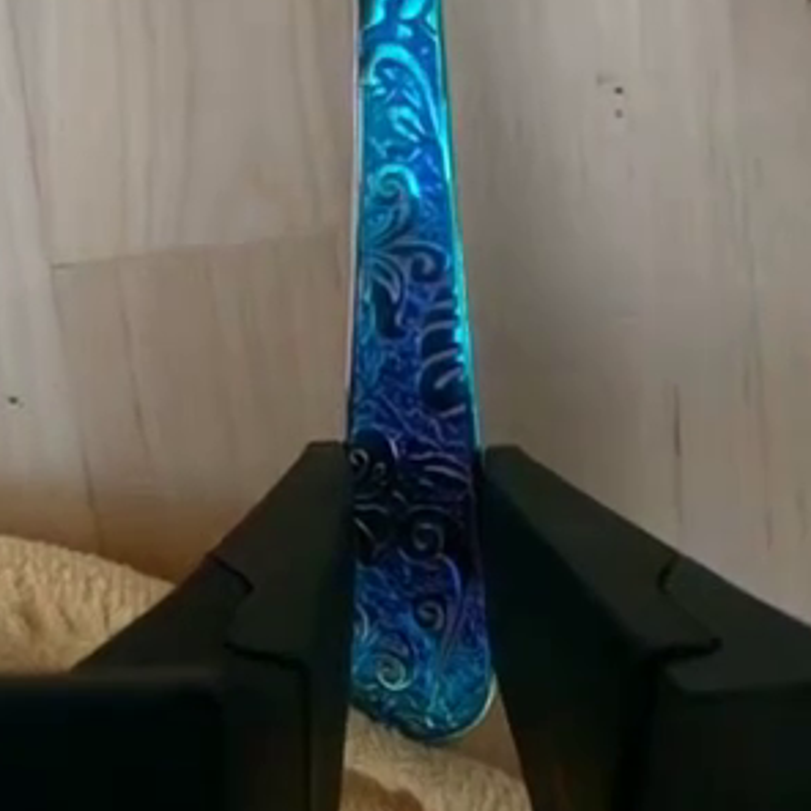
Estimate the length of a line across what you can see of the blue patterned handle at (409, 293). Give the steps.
Real size ~ 1.3 cm
Endpoints: (354, 295), (463, 293)
Apparent size = sqrt((463 - 354)**2 + (295 - 293)**2) = 109 px
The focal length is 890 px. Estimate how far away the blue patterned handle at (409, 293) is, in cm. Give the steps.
Depth = focal length * real size / apparent size = 890 * 1.3 / 109 = 10.6 cm
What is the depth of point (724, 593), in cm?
6.8
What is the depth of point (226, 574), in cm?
6.9
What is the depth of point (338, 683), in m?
0.087
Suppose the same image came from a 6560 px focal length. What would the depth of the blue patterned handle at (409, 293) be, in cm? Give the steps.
Depth = focal length * real size / apparent size = 6560 * 1.3 / 109 = 78.2 cm
